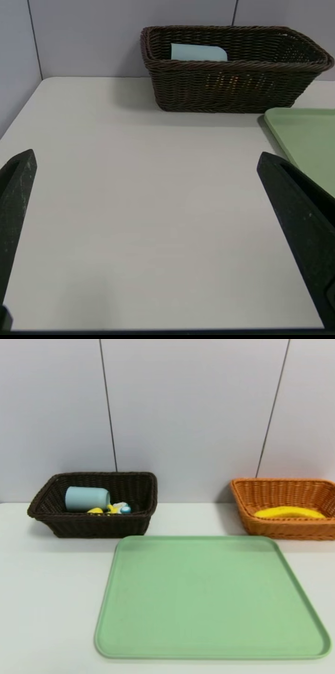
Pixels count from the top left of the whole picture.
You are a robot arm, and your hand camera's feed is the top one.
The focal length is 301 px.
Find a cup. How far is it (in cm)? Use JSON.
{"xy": [198, 51], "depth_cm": 55.4}
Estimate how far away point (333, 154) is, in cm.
42.4
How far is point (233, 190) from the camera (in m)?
0.373
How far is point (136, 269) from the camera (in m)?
0.288
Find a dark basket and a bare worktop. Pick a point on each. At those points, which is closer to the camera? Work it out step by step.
Dark basket: pixel (237, 83), depth ≈ 47.9 cm
Bare worktop: pixel (126, 209), depth ≈ 35.2 cm
Compare the depths: 35.2 < 47.9
Closer: bare worktop
